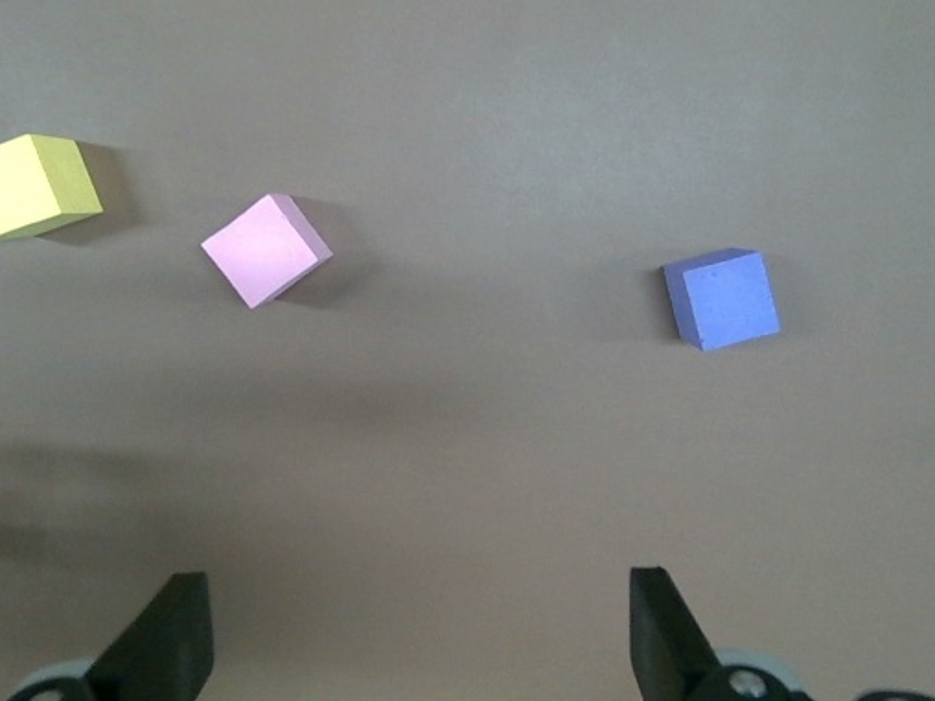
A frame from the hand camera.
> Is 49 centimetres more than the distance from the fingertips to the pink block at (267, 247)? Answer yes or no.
Yes.
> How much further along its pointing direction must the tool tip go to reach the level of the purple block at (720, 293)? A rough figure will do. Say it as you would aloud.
Thirty-five centimetres.
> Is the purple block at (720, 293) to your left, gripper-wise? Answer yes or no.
No.
